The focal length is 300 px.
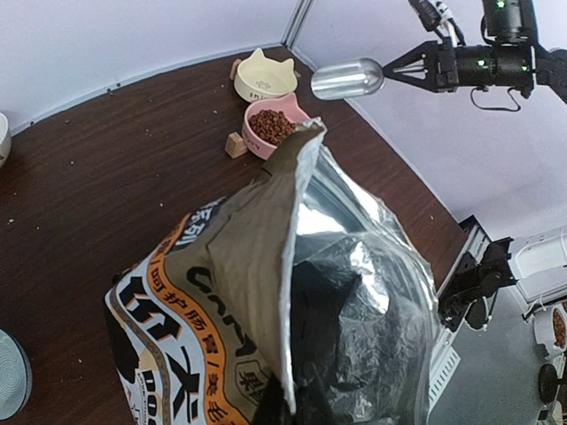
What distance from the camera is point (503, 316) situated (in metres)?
0.559

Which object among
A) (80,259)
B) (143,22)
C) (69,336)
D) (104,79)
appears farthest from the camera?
(104,79)

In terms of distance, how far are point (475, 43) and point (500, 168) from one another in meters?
0.283

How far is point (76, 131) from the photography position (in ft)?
1.362

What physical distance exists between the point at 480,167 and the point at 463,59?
387 mm

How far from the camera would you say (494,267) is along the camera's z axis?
1.413ft

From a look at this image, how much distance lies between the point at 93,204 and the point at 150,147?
0.138m

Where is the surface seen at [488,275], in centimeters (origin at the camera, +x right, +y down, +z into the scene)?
(34.2, 9.5, 43.5)

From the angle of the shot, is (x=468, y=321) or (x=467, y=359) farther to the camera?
(x=468, y=321)

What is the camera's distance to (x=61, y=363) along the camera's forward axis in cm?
26.8

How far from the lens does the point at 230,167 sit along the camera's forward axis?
1.605 feet

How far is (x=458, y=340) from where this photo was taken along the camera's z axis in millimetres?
485

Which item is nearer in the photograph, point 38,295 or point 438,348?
point 38,295

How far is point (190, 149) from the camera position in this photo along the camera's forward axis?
479mm

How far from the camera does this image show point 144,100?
1.620 ft

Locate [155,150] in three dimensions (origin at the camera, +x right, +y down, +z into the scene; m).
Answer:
(-0.227, -0.117, 0.454)

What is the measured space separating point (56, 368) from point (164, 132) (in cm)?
41.0

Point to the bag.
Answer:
(205,293)
